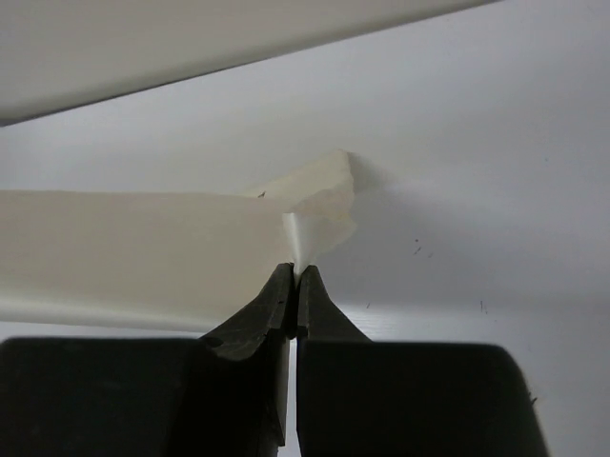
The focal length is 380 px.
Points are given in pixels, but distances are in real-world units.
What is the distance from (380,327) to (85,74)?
0.574 metres

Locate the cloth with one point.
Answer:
(143, 248)

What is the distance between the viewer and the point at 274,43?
0.515m

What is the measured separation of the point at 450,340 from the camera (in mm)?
377

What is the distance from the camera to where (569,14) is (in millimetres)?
405

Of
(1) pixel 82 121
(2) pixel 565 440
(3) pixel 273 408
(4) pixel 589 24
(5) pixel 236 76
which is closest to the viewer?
(3) pixel 273 408

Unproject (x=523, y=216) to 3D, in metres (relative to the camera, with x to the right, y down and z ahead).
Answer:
(0.214, -0.009, 0.379)

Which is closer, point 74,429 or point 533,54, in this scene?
point 74,429

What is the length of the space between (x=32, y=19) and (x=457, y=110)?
0.531m

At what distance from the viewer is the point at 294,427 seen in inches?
2.50

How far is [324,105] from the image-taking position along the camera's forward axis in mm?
476

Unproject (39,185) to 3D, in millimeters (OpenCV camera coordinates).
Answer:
(-459, -68, 620)

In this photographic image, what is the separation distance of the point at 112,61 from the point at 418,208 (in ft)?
1.593

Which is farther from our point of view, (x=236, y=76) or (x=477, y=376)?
(x=236, y=76)

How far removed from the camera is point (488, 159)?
40.1 centimetres

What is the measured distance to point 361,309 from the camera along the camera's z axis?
0.408m

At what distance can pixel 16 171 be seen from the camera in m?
0.646
